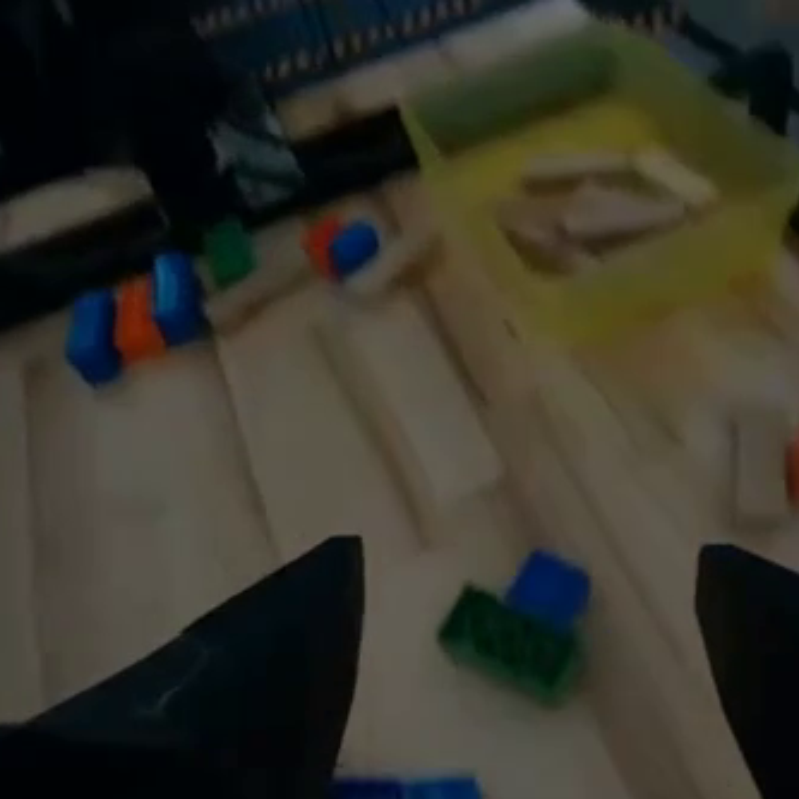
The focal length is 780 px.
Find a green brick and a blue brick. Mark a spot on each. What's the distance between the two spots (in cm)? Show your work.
Green brick: pixel (507, 646), depth ≈ 36.2 cm
Blue brick: pixel (545, 584), depth ≈ 37.7 cm
Offset in the image plane ≈ 3.2 cm
Depth offset = 37.7 - 36.2 = 1.5 cm
Distance = √(offset in the image plane² + depth offset²) = √(3.2² + 1.5²) = 3.5 cm
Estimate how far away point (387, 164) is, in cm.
63.0
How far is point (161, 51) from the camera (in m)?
0.503
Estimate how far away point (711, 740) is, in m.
0.342
